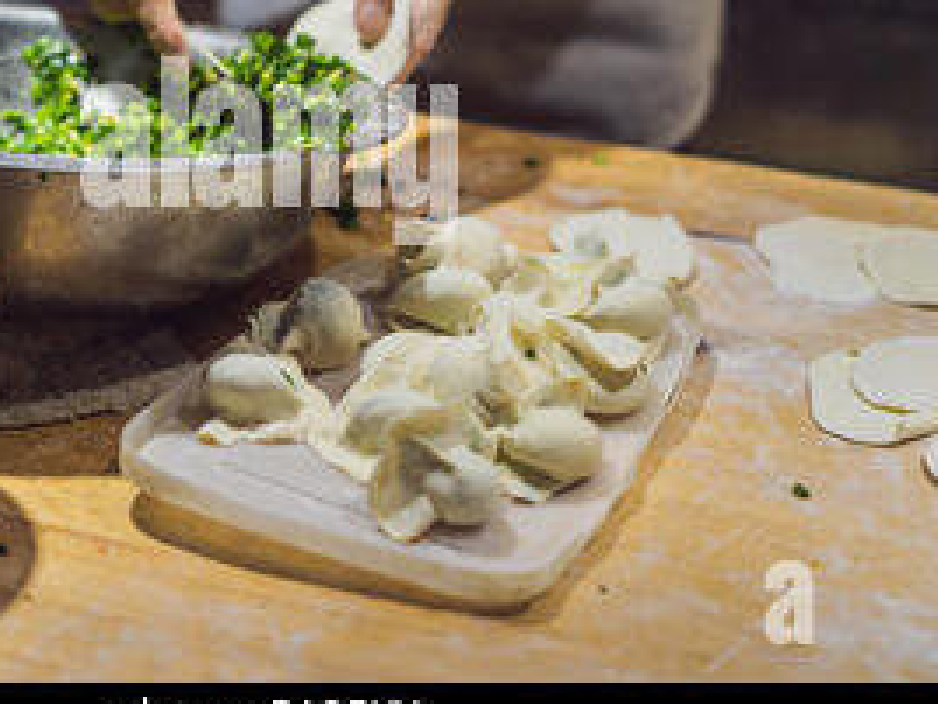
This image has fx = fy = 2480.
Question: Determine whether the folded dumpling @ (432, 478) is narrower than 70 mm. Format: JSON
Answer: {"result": true}

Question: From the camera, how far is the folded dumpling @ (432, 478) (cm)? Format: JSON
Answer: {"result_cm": 102.7}

